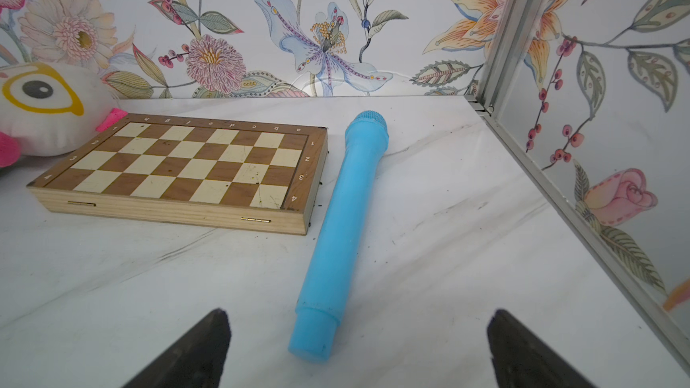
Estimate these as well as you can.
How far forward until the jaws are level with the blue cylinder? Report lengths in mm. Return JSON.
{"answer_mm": 101}
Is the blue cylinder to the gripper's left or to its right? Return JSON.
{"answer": "left"}
